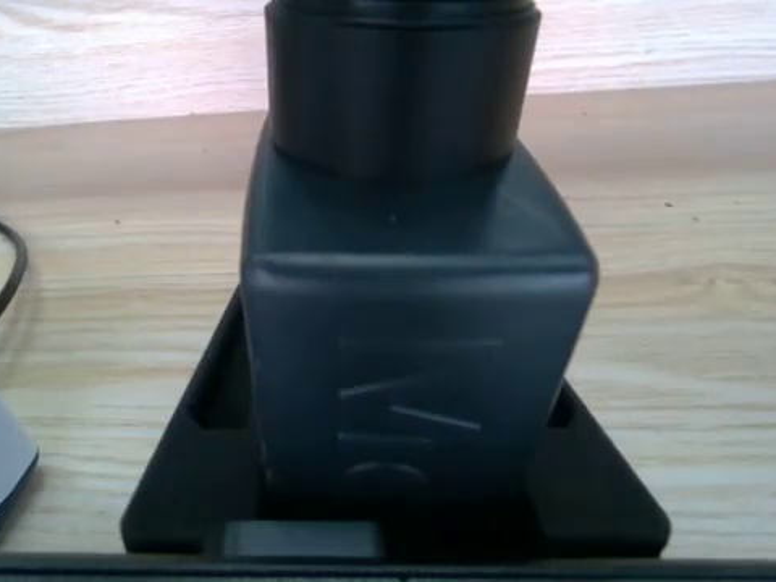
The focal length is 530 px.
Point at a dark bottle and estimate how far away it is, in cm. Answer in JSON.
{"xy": [419, 265], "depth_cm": 5.2}
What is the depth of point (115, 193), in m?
0.312
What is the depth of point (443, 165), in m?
0.062
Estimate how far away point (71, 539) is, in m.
0.139
